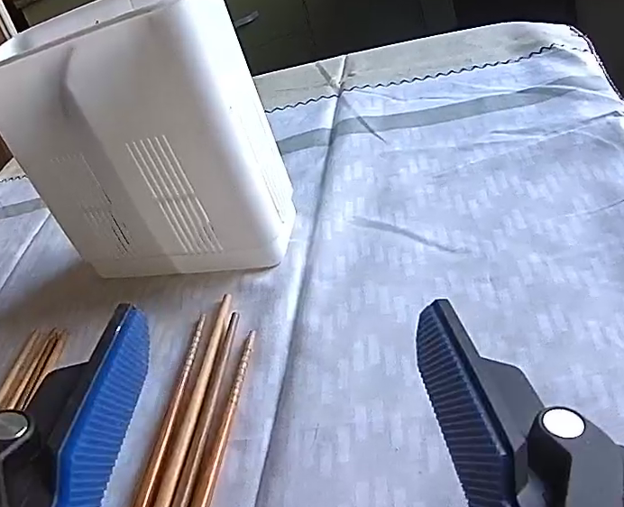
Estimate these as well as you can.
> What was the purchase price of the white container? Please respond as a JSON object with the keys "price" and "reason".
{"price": null, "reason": "The purchase price cannot be determined from the photo."}
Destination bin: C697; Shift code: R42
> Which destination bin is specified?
The specified destination bin is C697.
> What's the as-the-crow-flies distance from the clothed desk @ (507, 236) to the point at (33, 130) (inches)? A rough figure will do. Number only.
10
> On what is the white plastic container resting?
The white plastic container is resting on a tablecloth.
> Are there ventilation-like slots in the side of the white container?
Yes, there are.
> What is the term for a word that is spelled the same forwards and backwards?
A word that is spelled the same forwards and backwards is called a palindrome.
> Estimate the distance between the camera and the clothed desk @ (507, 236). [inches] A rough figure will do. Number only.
11
